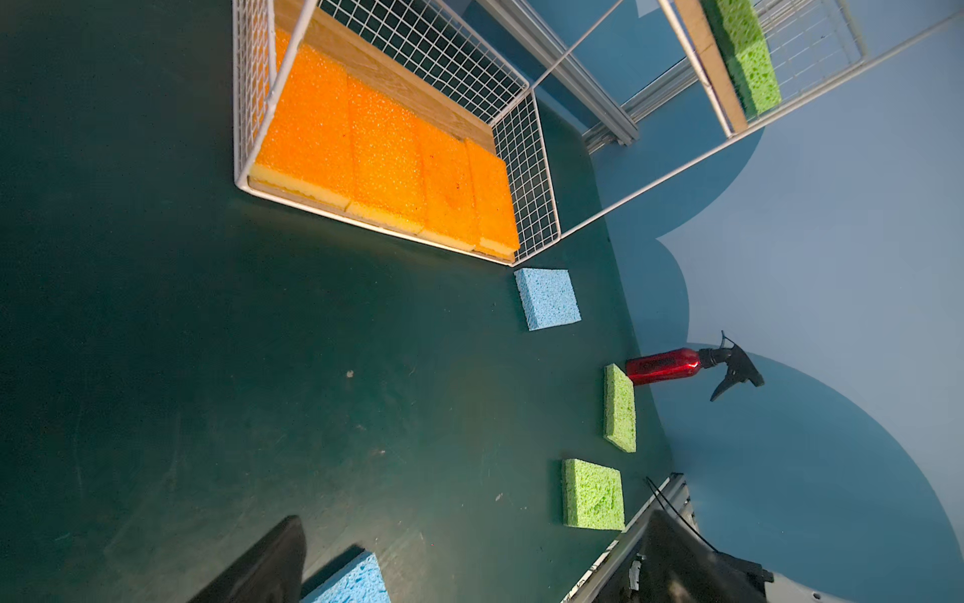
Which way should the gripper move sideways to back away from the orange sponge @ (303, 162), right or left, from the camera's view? Right
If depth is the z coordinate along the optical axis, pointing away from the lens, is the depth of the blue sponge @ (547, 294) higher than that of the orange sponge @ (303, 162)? Yes
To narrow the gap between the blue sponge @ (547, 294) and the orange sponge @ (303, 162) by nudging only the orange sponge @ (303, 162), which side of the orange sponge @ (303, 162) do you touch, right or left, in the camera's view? Left
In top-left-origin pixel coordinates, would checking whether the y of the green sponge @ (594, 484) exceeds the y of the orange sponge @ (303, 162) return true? Yes
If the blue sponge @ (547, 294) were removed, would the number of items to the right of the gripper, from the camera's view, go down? Yes
